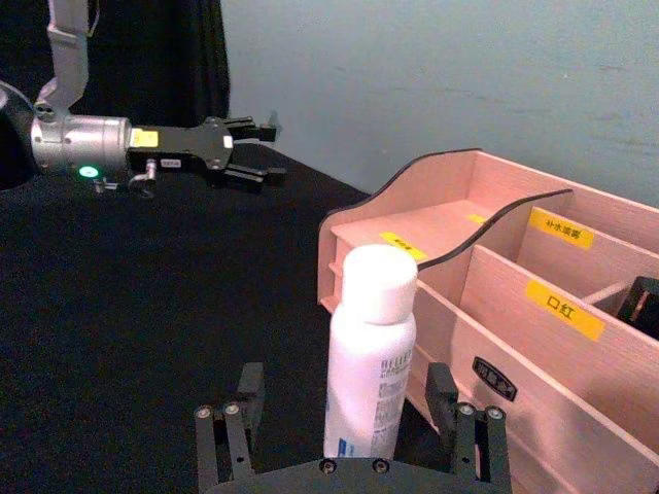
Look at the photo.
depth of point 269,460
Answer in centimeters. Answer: 25.6 cm
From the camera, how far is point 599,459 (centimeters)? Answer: 18.4 cm
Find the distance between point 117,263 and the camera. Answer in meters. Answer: 0.448 m
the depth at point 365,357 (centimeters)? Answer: 19.2 cm
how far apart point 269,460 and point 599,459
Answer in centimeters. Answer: 18.1 cm
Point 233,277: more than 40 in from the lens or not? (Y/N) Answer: N
